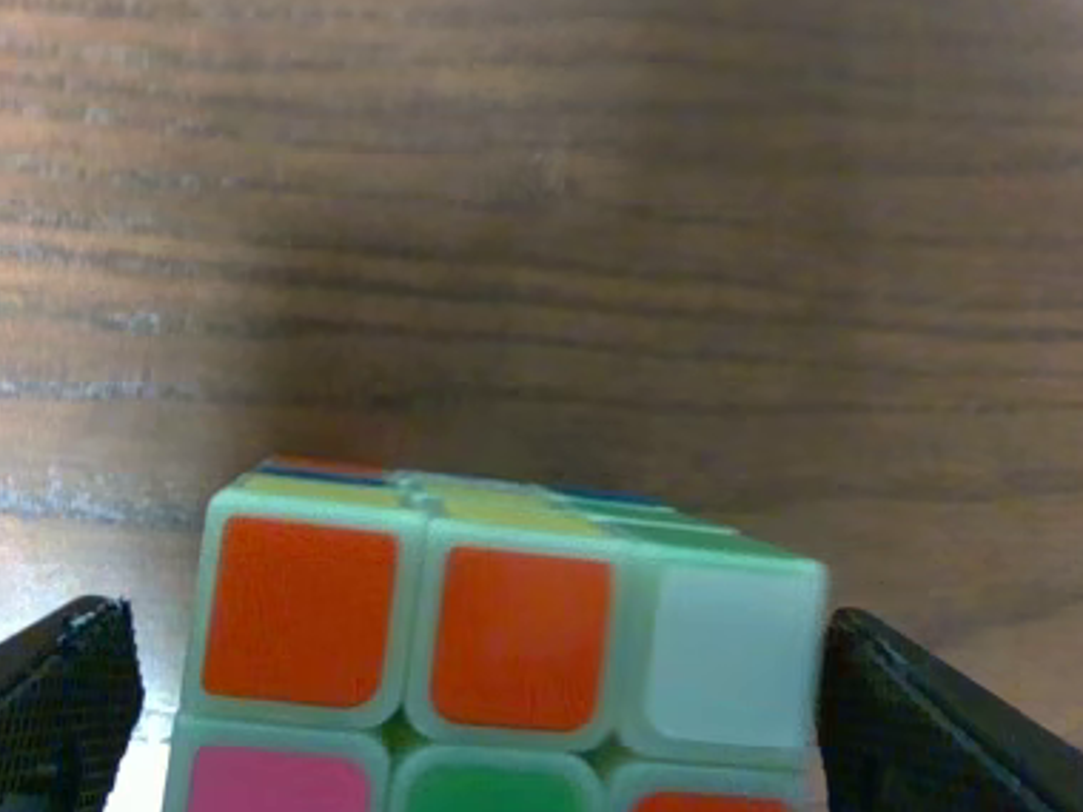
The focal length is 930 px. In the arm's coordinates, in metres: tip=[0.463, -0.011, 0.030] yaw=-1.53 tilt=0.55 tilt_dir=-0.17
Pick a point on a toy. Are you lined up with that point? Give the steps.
Toy: pixel (508, 659)
Where the gripper would land: (462, 683)
Gap right in the image ≈ 0.002 m
Gap up in the image ≈ 0.006 m
Image right, in the arm's axes = (cos(yaw), sin(yaw)) = (cos(-1.53), sin(-1.53)) = (0.041, -0.999)
Image up, in the arm's axes = (-sin(yaw), cos(yaw)) = (0.999, 0.041)
Move = gap right * image right + gap up * image up = 0.002 * (0.041, -0.999) + 0.006 * (0.999, 0.041) = (0.006, -0.002) m
Goal = tip + move = (0.463, -0.011) + (0.006, -0.002) = (0.469, -0.013) m
Length of the move = sqrt(0.006^2 + (-0.002)^2) = 0.006 m
Lined up (within 0.02 m)? 0.006 < 0.02, so yes
